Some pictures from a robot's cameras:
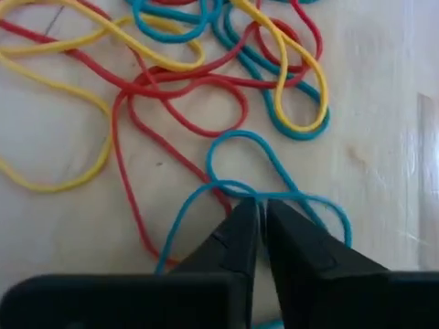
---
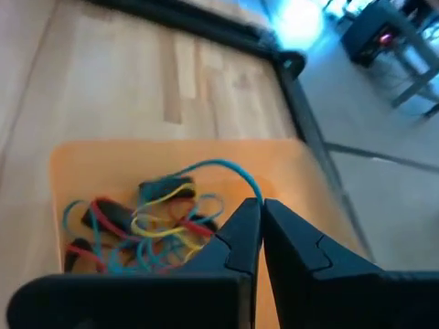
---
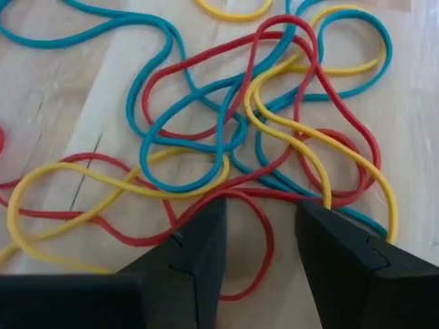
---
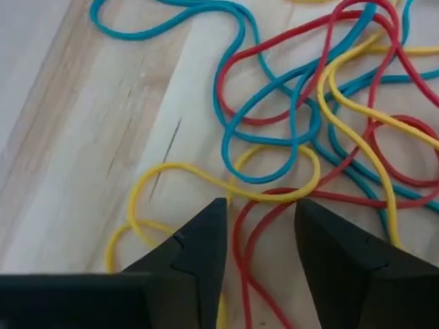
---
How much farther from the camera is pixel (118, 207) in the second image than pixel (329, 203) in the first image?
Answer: 14.4 centimetres
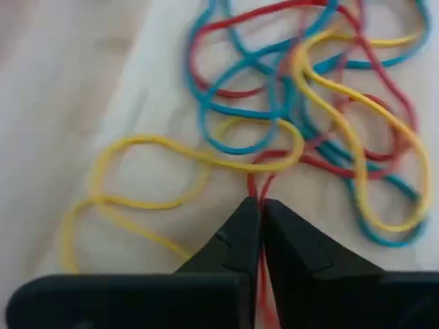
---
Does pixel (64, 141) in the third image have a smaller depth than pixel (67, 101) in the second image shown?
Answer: yes
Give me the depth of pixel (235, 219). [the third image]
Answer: about 11.1 centimetres
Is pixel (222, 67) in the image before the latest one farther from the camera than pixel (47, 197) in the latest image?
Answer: yes
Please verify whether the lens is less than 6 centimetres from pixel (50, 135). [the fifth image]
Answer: no
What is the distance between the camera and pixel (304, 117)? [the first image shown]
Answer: about 12.2 centimetres
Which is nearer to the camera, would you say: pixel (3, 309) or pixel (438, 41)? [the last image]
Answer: pixel (3, 309)
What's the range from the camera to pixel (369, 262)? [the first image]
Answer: about 6.2 centimetres
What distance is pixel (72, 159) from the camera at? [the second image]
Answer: about 22.8 centimetres
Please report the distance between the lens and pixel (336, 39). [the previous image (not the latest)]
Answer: about 12.0 centimetres
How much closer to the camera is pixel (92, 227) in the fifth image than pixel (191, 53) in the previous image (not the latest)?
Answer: 4.2 centimetres
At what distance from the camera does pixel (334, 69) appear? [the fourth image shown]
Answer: about 11.4 centimetres
